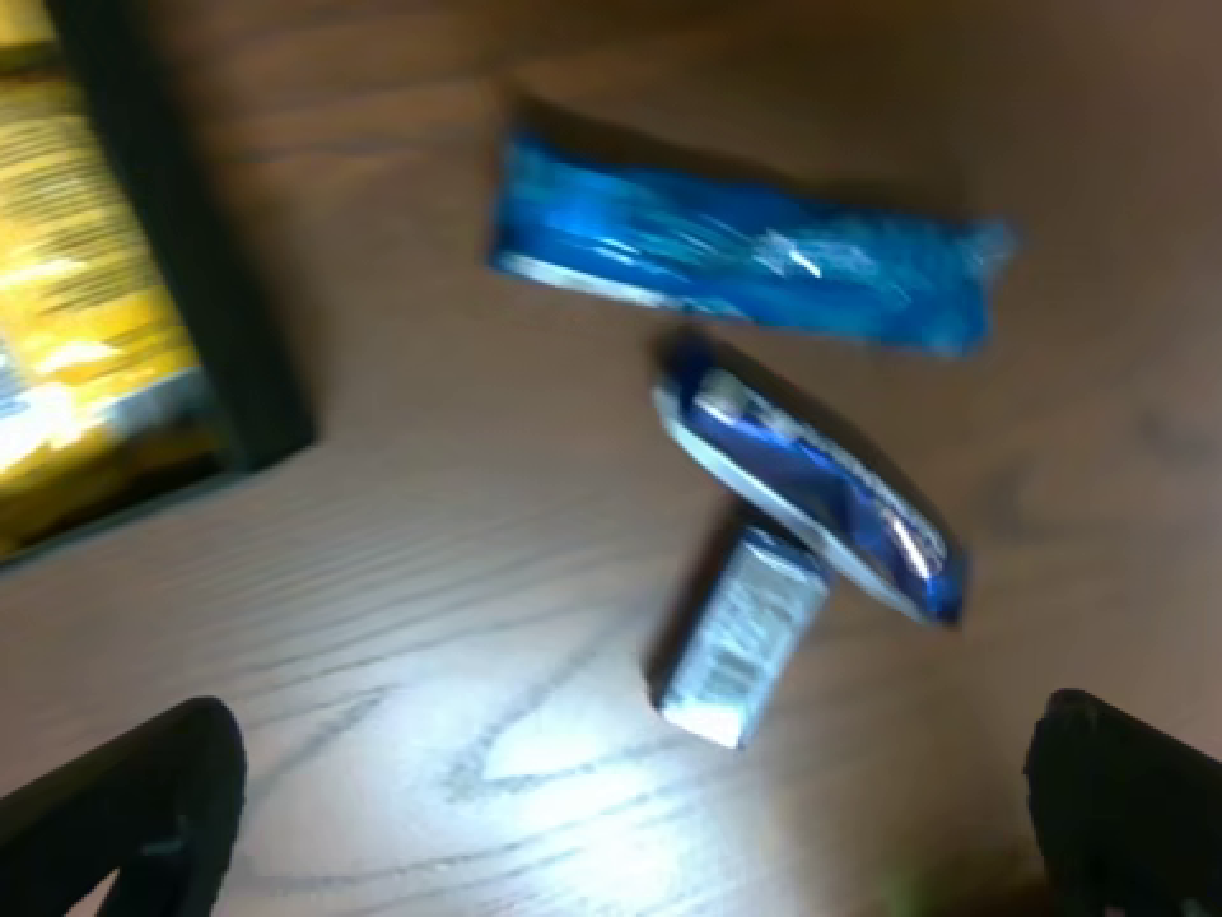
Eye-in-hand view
Operator: Test: the blue wrapper near (668, 240) width greater than 1 inch? Answer in JSON.
Robot: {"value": true}
Operator: Need to know how long the blue wrapper near (668, 240) is before moving on. Answer in inches. Answer in JSON.
Robot: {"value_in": 6.8}
Operator: How far into the scene is the blue wrapper near (668, 240), counting from the camera in inches? Answer in JSON.
Robot: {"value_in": 10.5}
